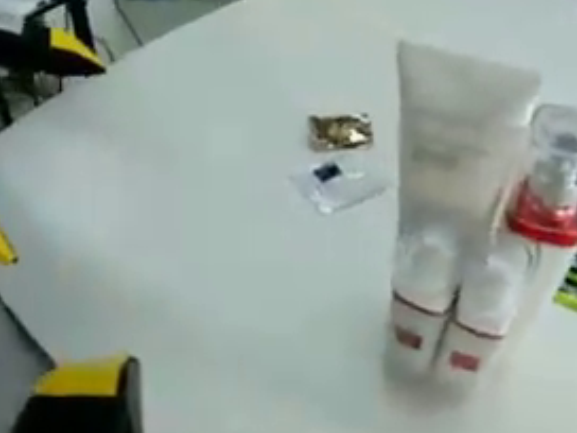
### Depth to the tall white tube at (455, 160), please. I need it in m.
~0.177 metres

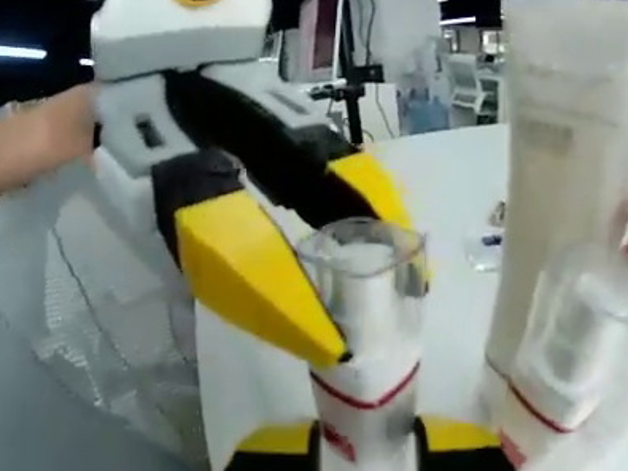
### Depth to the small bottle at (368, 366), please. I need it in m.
~0.078 metres

